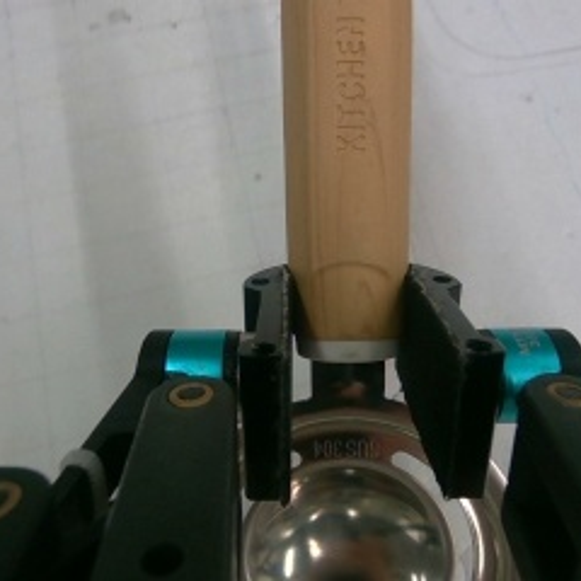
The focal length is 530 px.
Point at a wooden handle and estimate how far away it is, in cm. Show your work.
Location: (344, 35)
Opposite edges: (286, 181), (407, 181)
Size in pixels = 407 − 286 = 121 px
Physical size ≈ 2.3 cm
Depth = focal length × physical size / size in pixels = 530 × 2.3 / 121 = 10.1 cm
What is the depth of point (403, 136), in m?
0.097
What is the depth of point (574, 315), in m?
0.160
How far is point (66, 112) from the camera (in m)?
0.181
